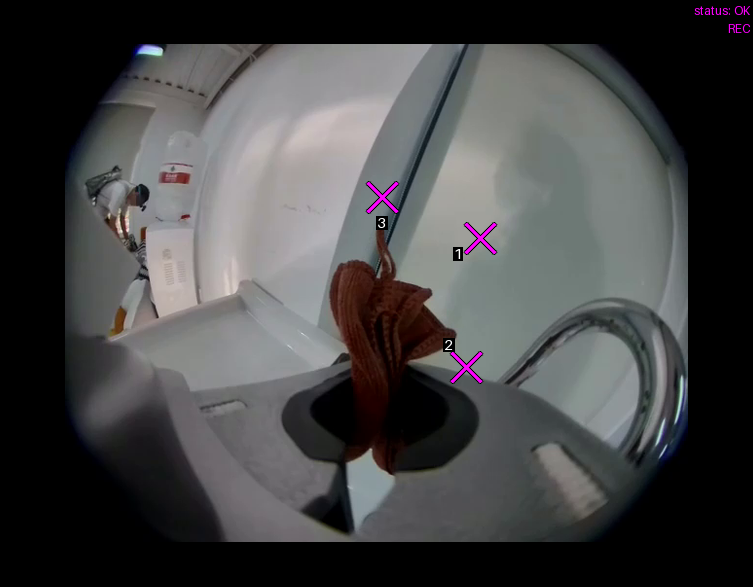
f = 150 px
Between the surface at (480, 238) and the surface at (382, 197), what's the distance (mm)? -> Roughly 224 millimetres
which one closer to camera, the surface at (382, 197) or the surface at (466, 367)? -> The surface at (382, 197)
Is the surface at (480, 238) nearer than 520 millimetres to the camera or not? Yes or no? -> Yes
